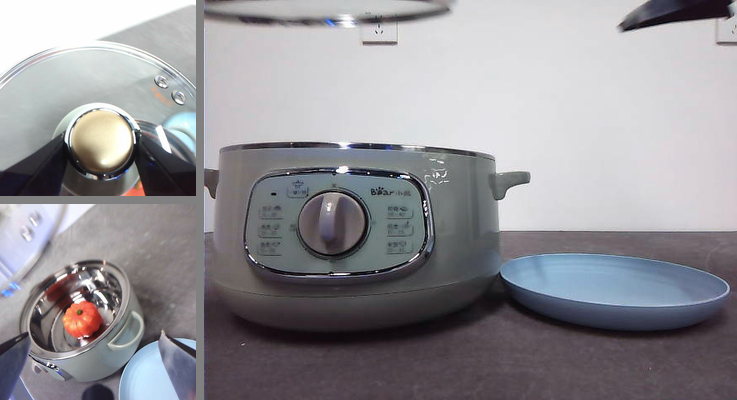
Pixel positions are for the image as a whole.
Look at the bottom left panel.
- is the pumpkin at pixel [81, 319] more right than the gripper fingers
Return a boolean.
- false
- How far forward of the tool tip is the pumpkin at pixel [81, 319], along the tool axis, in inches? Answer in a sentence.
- Along the gripper's pointing direction, the pumpkin at pixel [81, 319] lies ahead of the fingertips by 8.3 in.
